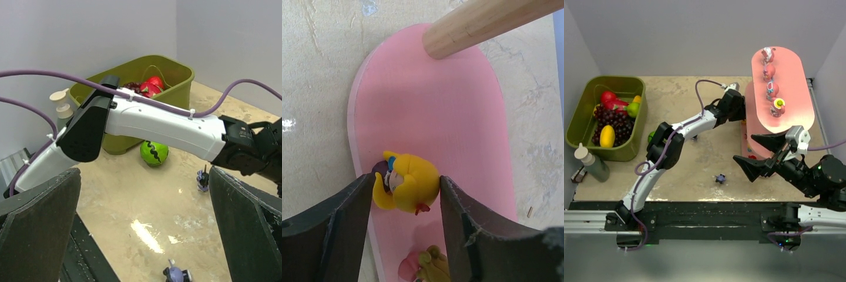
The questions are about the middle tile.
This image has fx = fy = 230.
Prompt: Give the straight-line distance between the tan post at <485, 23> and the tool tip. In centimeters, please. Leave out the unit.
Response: 11

